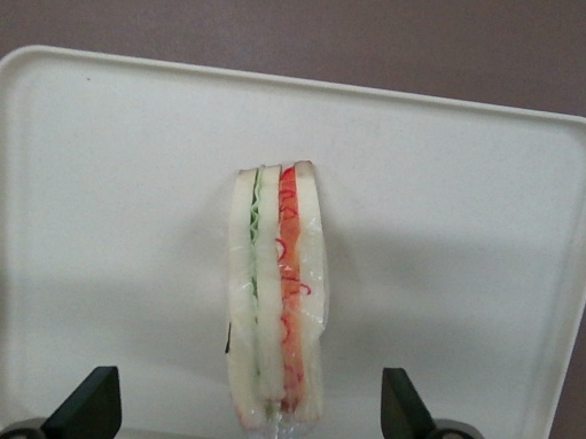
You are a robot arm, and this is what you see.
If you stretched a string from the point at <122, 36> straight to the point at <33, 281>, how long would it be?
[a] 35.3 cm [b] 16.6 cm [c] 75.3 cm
[b] 16.6 cm
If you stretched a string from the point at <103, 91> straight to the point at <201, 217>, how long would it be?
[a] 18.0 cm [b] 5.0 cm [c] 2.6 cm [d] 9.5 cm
[d] 9.5 cm
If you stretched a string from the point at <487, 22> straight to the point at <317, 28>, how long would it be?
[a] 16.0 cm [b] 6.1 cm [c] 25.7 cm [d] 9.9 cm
[d] 9.9 cm
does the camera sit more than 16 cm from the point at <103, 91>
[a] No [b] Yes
[b] Yes
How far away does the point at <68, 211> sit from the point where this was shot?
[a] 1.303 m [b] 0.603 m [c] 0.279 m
[c] 0.279 m
